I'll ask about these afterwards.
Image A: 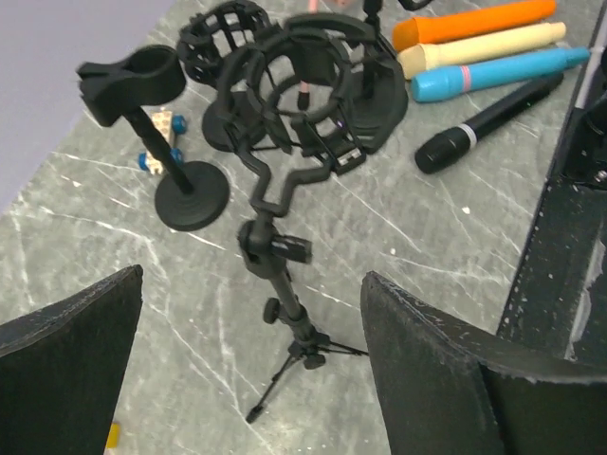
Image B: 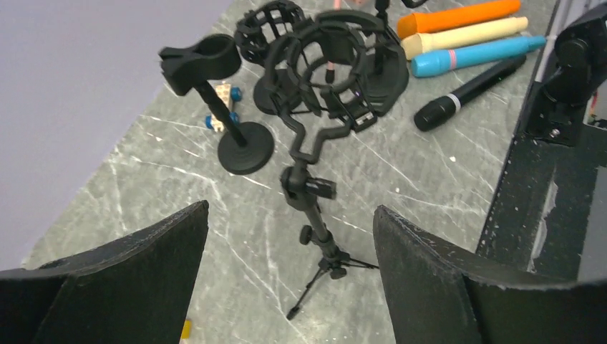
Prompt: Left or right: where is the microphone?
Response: Right.

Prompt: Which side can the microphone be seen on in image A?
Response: Right.

